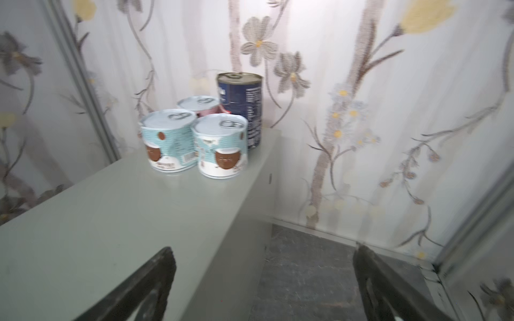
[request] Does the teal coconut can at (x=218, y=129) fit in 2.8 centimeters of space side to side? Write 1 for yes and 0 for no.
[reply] 0
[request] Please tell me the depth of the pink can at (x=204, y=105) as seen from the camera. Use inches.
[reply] Roughly 12.3 inches from the viewpoint.
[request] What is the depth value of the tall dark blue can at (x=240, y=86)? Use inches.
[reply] About 10.1 inches.
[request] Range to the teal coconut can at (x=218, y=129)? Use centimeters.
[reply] Maybe 23.6 centimeters.
